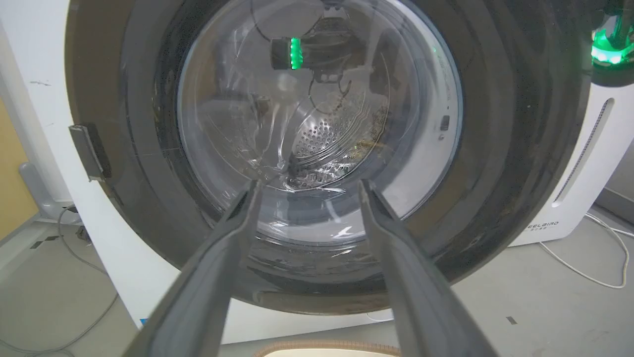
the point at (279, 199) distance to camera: 0.382 m
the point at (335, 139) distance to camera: 0.366 m
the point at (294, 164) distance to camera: 0.374 m
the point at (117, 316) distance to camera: 0.553 m
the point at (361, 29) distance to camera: 0.288 m
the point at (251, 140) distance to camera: 0.342 m
